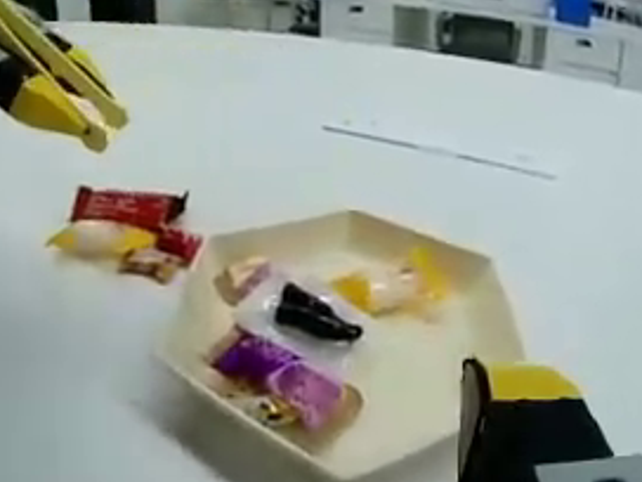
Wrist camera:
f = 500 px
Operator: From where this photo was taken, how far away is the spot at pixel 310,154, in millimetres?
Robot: Its depth is about 550 millimetres.
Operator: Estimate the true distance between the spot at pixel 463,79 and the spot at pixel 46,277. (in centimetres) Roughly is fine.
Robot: That's roughly 82 centimetres.
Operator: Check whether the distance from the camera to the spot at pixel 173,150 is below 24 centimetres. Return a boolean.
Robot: false
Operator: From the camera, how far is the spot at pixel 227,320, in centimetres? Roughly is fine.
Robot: Around 30 centimetres.
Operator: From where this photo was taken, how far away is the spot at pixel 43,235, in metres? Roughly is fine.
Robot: I'd estimate 0.37 metres.
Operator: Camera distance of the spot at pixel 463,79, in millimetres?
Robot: Looks like 898 millimetres.
